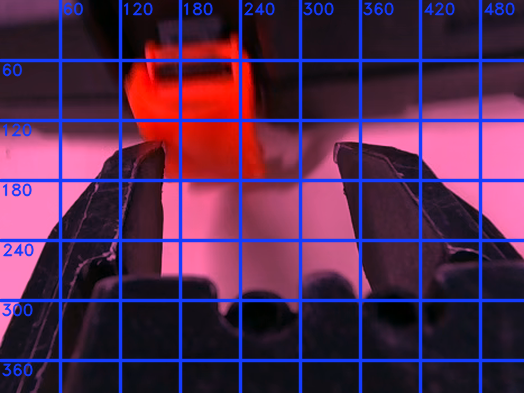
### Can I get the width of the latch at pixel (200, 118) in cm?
My estimate is 3.0 centimeters.

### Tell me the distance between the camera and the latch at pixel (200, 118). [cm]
10.6 centimeters, roughly.

